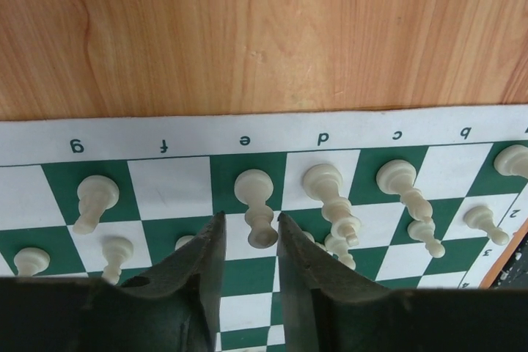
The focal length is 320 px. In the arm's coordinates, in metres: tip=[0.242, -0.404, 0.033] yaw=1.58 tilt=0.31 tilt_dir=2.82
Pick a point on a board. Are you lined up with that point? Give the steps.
Board: at (15, 165)
Going straight down, the gripper lands at: (251, 216)
Error right in the picture ≈ -0.103 m
Error up in the picture ≈ 0.024 m
Picture right, in the arm's axes = (cos(yaw), sin(yaw)) = (cos(1.58), sin(1.58)) = (-0.009, 1.000)
Picture up, in the arm's axes = (-sin(yaw), cos(yaw)) = (-1.000, -0.009)
Move = error right · picture right + error up · picture up = -0.103 · (-0.009, 1.000) + 0.024 · (-1.000, -0.009) = (-0.023, -0.103) m
Goal = tip + move = (0.242, -0.404) + (-0.023, -0.103) = (0.219, -0.507) m
Distance to move = √((-0.023)² + (-0.103)²) = 0.106 m
Lined up (within 0.02 m)? 0.106 ≥ 0.02, so no
